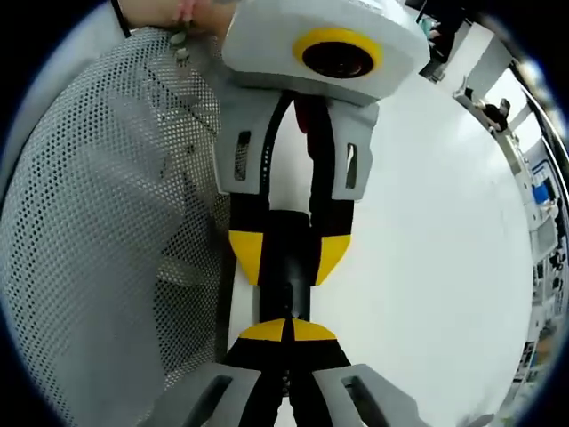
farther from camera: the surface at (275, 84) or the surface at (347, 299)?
the surface at (347, 299)
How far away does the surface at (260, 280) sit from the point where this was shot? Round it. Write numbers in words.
twelve centimetres
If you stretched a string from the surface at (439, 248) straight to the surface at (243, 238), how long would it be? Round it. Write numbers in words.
twenty-two centimetres
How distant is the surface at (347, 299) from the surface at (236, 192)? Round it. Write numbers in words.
twelve centimetres
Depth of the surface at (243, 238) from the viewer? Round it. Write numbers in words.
eleven centimetres
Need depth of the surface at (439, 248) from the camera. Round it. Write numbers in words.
seventeen centimetres
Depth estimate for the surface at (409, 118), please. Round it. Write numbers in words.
twenty-four centimetres
